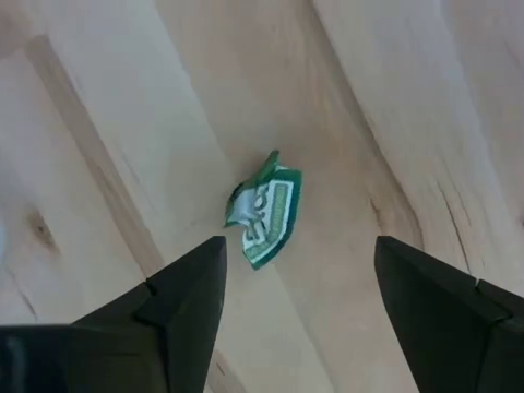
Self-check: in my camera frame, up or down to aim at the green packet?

up

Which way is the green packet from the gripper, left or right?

left

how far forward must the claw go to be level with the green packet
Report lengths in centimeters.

2.0 centimeters

